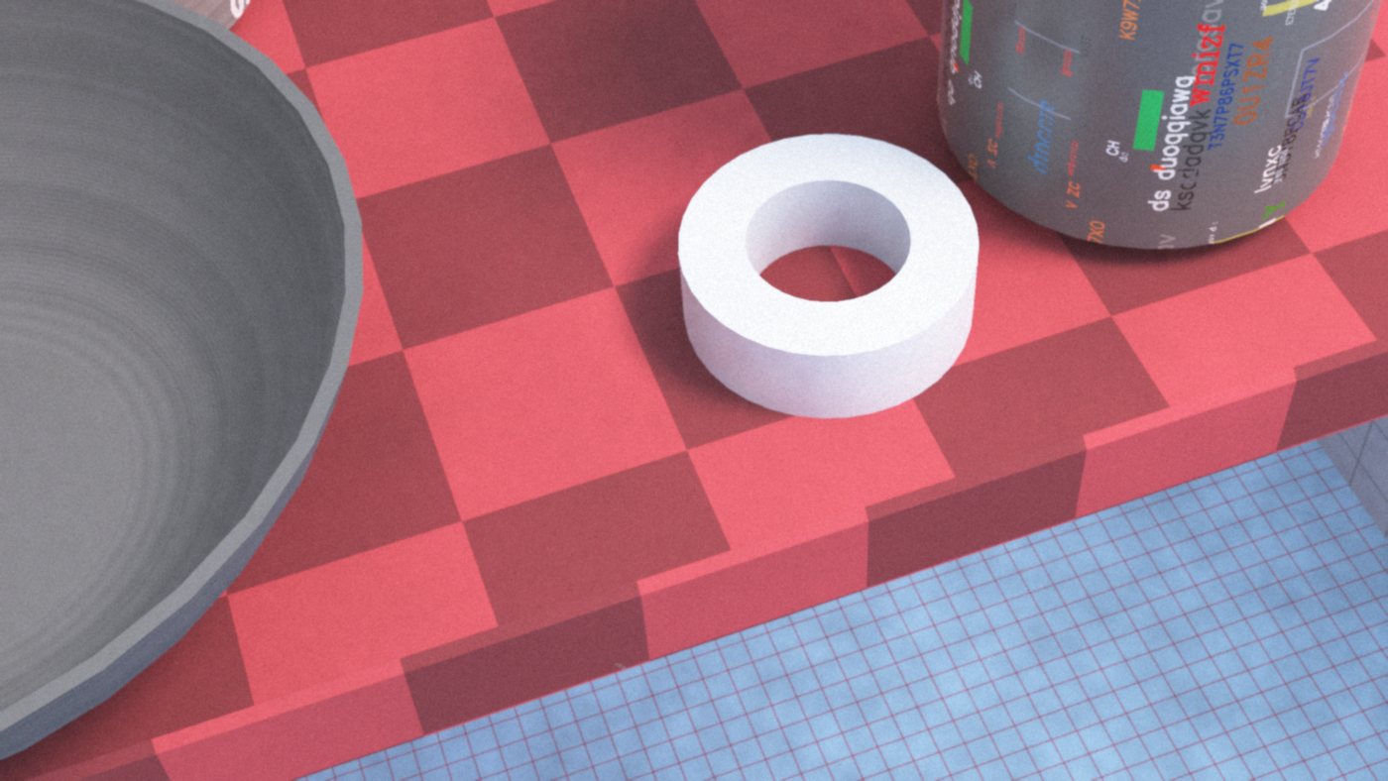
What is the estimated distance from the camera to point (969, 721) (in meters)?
1.399

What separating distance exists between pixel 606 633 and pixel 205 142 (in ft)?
0.403

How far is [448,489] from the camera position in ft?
1.232

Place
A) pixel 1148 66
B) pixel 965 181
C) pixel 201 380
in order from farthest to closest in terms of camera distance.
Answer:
pixel 965 181 > pixel 201 380 > pixel 1148 66

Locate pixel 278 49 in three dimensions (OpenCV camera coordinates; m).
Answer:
(-0.095, -0.078, 0.455)

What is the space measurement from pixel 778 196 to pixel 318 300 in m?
0.095

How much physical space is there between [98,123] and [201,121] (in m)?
0.026

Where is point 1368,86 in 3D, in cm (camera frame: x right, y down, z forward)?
(14.5, -6.5, 42.9)

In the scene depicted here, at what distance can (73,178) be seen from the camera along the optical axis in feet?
1.317

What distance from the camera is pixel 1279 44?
356 mm

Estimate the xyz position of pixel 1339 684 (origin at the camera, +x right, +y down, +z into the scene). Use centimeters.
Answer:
(45.4, 20.7, 140.2)

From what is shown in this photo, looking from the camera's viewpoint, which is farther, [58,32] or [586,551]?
[58,32]

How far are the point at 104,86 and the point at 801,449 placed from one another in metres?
0.155

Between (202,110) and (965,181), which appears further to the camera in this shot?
(965,181)

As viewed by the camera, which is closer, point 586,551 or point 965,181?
point 586,551

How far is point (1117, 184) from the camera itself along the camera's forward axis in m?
0.384

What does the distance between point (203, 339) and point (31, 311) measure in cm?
4.2

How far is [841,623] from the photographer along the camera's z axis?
57.22 inches

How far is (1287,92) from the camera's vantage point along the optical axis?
36.8cm

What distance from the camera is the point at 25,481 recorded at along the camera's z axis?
37.7 centimetres

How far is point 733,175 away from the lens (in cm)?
39.6

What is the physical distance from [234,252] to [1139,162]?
17.3 cm

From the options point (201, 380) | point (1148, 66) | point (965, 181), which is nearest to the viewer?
point (1148, 66)
